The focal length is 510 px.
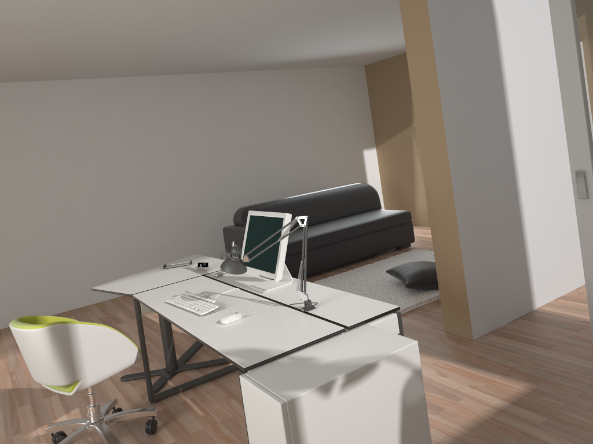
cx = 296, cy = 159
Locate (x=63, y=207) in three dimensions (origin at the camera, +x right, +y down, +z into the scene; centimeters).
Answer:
(-266, 55, 582)

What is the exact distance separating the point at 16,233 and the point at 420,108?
4536 mm

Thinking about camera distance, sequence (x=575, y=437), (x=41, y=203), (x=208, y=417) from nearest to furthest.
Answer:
(x=575, y=437) < (x=208, y=417) < (x=41, y=203)

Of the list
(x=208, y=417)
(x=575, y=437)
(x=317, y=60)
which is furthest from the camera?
(x=317, y=60)

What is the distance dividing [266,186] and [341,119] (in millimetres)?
1722

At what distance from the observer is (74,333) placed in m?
2.56

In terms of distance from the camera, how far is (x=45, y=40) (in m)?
4.13

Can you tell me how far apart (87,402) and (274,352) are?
2.07 m

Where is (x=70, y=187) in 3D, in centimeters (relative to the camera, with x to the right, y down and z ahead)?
(-260, 33, 587)

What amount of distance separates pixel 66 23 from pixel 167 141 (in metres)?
2.84

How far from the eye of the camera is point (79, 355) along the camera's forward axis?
256 cm

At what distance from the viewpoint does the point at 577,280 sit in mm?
4195

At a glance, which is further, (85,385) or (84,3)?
(84,3)

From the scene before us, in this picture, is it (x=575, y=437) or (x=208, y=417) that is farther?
(x=208, y=417)

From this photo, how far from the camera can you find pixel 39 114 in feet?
18.8

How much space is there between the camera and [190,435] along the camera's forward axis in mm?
2792

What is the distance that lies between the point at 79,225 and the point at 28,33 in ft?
8.87

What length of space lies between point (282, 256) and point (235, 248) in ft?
1.00

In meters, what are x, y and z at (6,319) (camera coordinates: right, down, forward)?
(-3.11, 1.73, 5.46)

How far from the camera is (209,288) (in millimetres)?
3142

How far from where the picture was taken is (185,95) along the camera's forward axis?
6.67 meters

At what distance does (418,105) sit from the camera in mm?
3613

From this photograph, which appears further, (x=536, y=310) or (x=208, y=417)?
(x=536, y=310)
